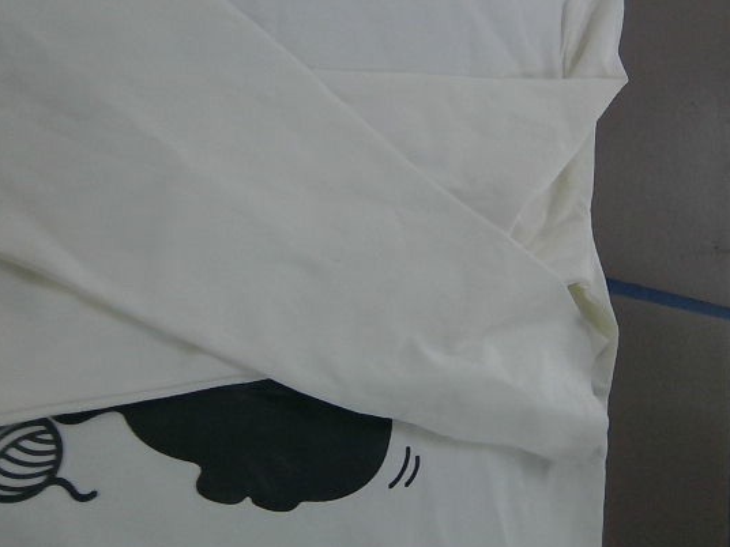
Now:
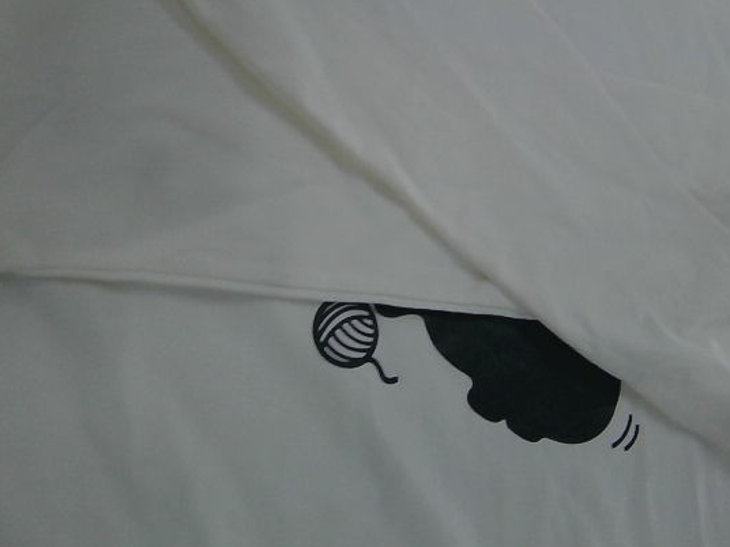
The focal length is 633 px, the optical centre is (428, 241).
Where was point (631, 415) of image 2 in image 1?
[408, 448]
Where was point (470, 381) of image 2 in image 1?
[197, 468]
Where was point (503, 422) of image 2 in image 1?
[247, 500]
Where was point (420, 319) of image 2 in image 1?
[117, 415]
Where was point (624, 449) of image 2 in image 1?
[404, 486]
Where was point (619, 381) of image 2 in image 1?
[387, 419]
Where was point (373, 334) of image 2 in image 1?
[55, 449]
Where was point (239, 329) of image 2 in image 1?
out of view
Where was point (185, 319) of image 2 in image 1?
out of view
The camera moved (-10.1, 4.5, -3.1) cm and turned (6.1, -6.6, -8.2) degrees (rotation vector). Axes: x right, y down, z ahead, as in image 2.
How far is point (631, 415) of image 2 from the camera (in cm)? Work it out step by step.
Match in image 1: (408, 448)
Lens distortion: small
Without the rotation = (408, 448) rotated by (-6.1, 6.6, 8.2) degrees = (446, 526)
Shift in x = 446 − 631 = -185 px
Pixels from centre = 446 − 428 = 18 px
Depth = (focal length × move right − pixels from centre × move ahead) ÷ shift = (633 × (-10.1) − 18 × (-3.1)) ÷ (-185) = (-6393.3 − (-55.8)) ÷ (-185) = -6337.5 ÷ (-185) = 34.3 cm
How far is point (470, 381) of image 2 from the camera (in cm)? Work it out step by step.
Match in image 1: (197, 468)
Lens distortion: small
Without the rotation = (197, 468) rotated by (-6.1, 6.6, 8.2) degrees = (234, 506)
Shift in x = 234 − 470 = -236 px
Pixels from centre = 234 − 428 = -194 px
Depth = (focal length × move right − pixels from centre × move ahead) ÷ shift = (633 × (-10.1) − (-194) × (-3.1)) ÷ (-236) = (-6393.3 − 601.4) ÷ (-236) = -6994.7 ÷ (-236) = 29.6 cm
